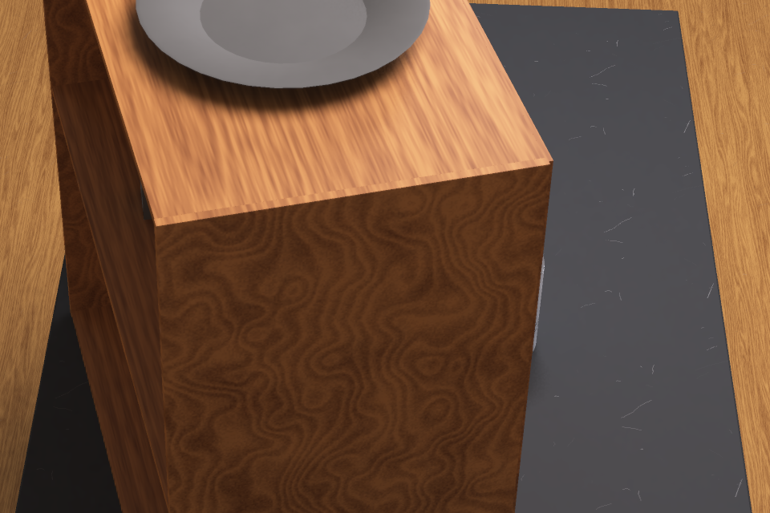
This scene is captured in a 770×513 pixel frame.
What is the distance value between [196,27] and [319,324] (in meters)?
0.228

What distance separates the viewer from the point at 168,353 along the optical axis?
1419mm

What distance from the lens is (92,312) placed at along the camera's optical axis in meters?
2.072

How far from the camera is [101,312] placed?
6.798 ft

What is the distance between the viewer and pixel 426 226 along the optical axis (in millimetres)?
1408

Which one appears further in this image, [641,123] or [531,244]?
[641,123]

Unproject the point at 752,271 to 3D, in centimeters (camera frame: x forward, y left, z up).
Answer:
(309.1, -52.7, -2.1)

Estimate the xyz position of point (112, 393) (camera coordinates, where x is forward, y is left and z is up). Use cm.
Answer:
(199.2, 25.1, -12.6)

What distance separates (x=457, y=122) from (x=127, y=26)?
0.812 ft

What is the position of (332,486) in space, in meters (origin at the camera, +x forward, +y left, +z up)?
(1.552, 0.038, -0.166)

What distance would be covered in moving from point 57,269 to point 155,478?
1.173m

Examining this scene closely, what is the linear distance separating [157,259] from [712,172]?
2.001 m

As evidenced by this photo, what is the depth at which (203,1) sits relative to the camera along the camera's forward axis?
1.520 metres

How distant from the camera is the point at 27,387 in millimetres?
2869

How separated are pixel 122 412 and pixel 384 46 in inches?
24.64

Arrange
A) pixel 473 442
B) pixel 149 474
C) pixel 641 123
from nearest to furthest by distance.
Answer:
pixel 473 442 < pixel 149 474 < pixel 641 123

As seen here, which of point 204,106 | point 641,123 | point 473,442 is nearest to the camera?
point 204,106

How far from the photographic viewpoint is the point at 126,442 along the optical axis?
6.383ft

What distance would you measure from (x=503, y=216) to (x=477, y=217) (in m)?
0.018

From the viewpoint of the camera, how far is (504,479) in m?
1.601

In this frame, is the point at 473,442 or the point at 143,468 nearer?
the point at 473,442

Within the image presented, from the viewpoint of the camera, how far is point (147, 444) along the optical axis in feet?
6.381
